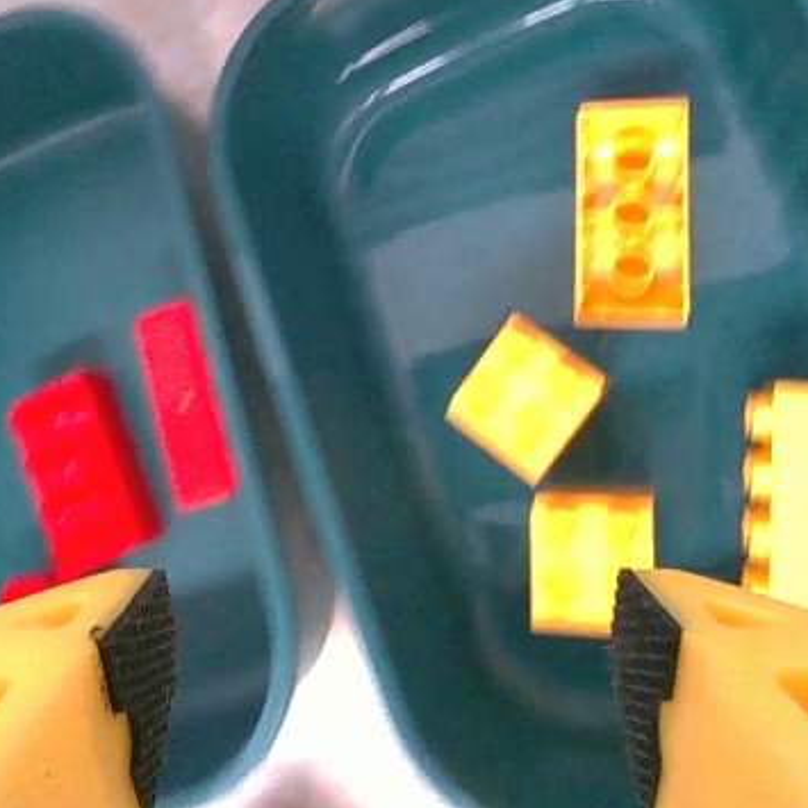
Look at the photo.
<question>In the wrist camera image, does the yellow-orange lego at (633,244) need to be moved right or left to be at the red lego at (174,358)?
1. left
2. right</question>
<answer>1</answer>
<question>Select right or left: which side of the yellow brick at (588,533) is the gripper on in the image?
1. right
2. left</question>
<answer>2</answer>
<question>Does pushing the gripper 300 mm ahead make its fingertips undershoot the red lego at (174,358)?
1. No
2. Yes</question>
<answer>1</answer>
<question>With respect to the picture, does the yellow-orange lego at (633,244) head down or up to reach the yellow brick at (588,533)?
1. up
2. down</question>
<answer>2</answer>
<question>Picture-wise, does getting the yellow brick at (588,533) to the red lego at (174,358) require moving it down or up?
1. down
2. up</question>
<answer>2</answer>
